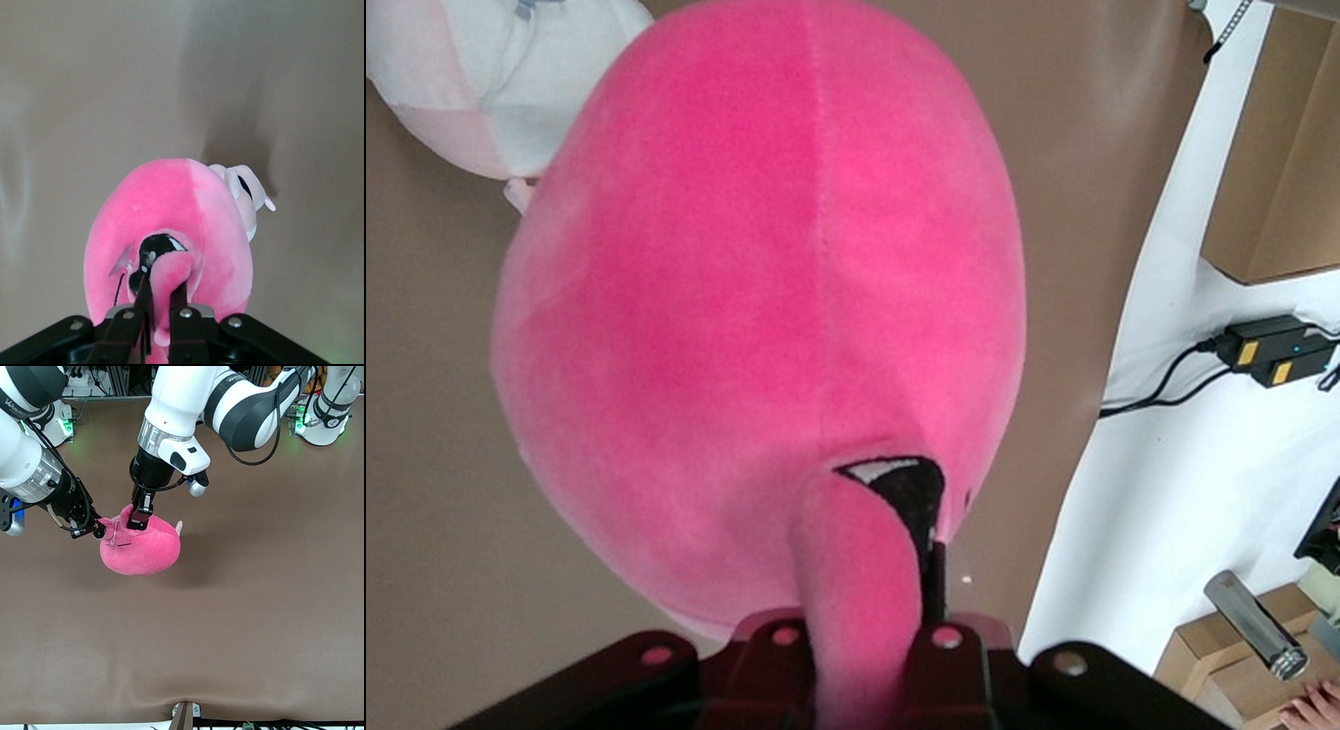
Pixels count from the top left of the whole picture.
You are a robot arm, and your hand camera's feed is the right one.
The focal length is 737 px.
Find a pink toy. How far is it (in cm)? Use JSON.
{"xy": [761, 254], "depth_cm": 14.7}
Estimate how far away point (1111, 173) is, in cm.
65.4
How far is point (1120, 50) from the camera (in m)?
0.58
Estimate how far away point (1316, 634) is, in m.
1.45
